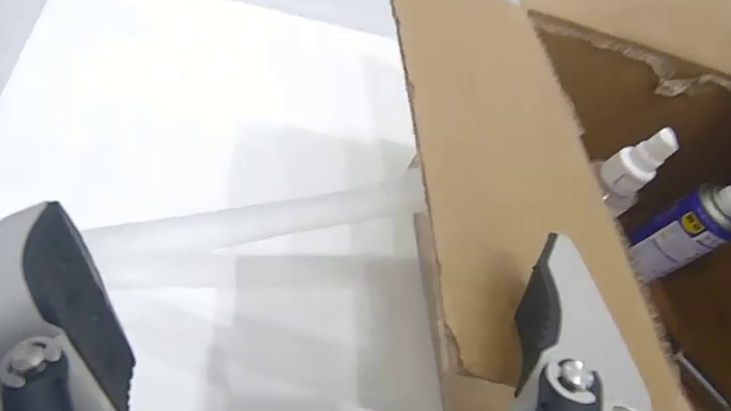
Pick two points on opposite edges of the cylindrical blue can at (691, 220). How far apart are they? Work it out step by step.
True span ≈ 4.3 cm
Endpoints: (679, 200), (710, 251)
Span in pixels = √((710 - 679)² + (251 - 200)²) = 60 px
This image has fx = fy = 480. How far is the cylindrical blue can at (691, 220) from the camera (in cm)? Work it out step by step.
Depth = focal length · true span / span in pixels = 480 · 4.3 / 60 = 34.4 cm
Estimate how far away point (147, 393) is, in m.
0.262
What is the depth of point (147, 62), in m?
0.397
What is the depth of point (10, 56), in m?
1.137
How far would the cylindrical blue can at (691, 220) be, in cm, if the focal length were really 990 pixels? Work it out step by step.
Depth = focal length · true span / span in pixels = 990 · 4.3 / 60 = 71.0 cm
